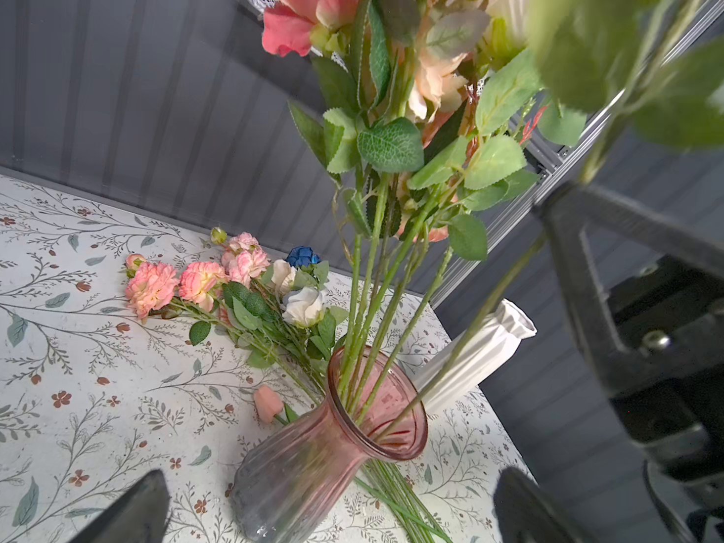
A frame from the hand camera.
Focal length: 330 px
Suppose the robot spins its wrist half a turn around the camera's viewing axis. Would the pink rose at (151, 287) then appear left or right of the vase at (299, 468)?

right

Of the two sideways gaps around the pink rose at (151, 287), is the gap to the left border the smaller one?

yes

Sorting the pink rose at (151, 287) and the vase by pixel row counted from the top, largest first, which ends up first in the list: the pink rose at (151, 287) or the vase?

the vase

